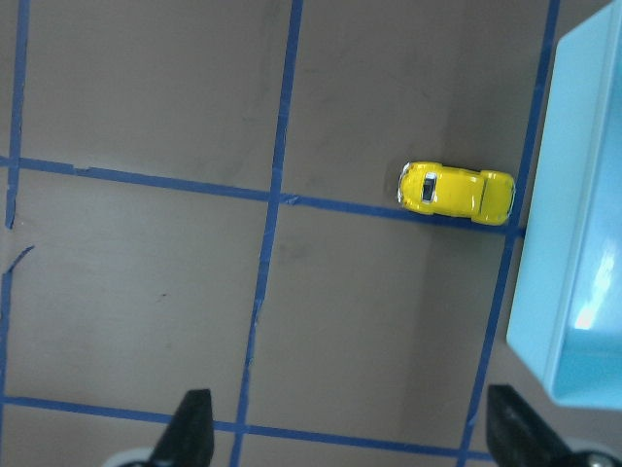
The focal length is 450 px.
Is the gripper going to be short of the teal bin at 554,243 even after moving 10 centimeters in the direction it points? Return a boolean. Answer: True
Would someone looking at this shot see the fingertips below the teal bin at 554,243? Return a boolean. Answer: True
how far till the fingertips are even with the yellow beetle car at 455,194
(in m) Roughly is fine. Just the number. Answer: 0.26
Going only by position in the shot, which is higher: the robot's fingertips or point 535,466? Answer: The robot's fingertips
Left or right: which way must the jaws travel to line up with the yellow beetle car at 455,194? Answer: right
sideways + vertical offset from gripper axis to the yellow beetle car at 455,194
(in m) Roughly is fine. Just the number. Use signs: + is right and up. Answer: (0.12, 0.07)
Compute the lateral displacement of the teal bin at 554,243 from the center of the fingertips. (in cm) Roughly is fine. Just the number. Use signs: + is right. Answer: 19
